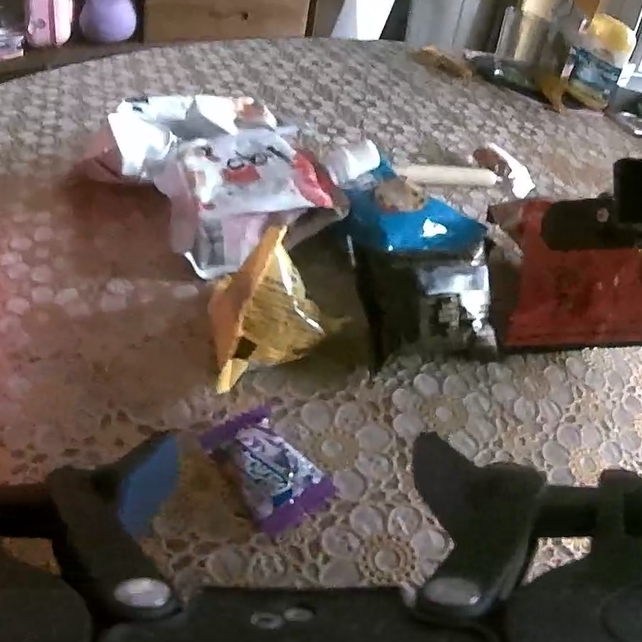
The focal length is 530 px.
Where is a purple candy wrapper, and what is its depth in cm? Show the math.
Pixel: (282, 485)
Endpoints: (234, 416), (305, 516)
Size in the image = √((305 - 234)² + (516 - 416)²) = 123 px
Physical size ≈ 4.1 cm
Depth = focal length × physical size / size in the image = 530 × 4.1 / 123 = 17.7 cm
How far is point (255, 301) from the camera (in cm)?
18.9
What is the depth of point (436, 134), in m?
0.383
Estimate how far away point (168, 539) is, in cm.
15.5
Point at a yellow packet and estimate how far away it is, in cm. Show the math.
Pixel: (262, 313)
Endpoints: (231, 276), (283, 363)
Size in the image = √((283 - 231)² + (363 - 276)²) = 101 px
Physical size ≈ 3.8 cm
Depth = focal length × physical size / size in the image = 530 × 3.8 / 101 = 19.9 cm
